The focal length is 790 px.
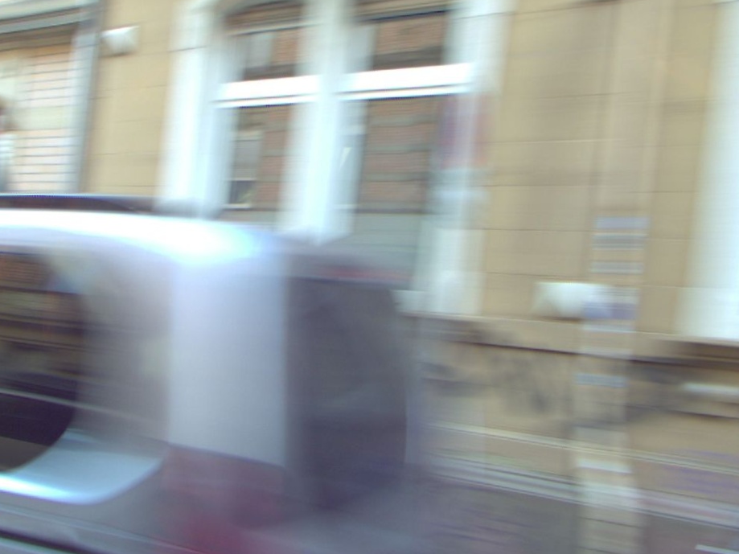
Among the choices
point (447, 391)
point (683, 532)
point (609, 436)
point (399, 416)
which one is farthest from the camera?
point (609, 436)

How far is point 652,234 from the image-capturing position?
195 inches

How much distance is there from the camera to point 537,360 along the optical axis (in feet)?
15.9

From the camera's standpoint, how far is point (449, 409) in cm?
276

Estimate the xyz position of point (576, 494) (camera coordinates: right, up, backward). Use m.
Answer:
(1.16, -1.19, -4.61)

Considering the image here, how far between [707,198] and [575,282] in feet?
2.68

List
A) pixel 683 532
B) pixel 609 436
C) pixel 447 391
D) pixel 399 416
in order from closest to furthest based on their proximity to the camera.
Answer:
pixel 399 416 < pixel 447 391 < pixel 683 532 < pixel 609 436

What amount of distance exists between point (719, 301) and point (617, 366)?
2.03ft

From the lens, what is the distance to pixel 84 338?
1.55m

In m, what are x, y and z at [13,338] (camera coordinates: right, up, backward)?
(-0.83, -0.13, -1.75)

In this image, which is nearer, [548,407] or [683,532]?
[683,532]

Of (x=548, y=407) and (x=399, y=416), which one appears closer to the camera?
(x=399, y=416)

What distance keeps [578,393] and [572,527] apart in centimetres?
74

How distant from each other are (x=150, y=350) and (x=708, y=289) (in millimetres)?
4064

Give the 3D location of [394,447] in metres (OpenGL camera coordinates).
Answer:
(0.07, -0.44, -2.11)

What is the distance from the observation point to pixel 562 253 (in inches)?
195

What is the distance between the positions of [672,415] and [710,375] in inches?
11.3

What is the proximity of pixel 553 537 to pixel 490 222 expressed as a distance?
1.85 m

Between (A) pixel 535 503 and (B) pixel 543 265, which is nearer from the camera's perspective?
(A) pixel 535 503

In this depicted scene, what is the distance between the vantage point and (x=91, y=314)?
1.62 metres

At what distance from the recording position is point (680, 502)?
4.58 m

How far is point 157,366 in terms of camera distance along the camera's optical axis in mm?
1421

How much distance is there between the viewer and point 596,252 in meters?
4.88
